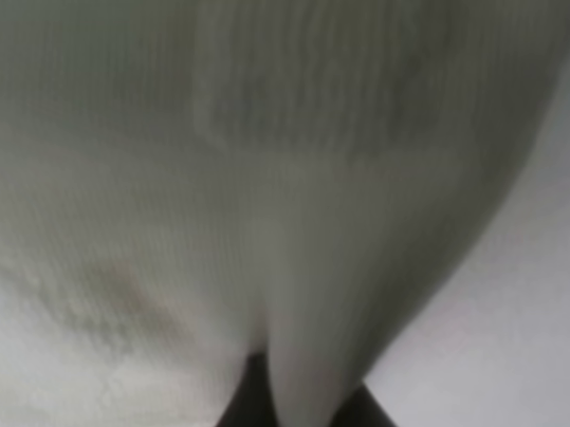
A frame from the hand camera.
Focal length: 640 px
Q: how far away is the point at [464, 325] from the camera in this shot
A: Around 4.3 inches.
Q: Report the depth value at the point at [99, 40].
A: Around 3.4 inches.
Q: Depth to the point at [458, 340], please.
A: Around 4.4 inches.
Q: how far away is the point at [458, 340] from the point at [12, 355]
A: Around 3.1 inches.
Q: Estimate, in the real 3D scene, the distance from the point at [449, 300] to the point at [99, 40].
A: Around 2.7 inches.
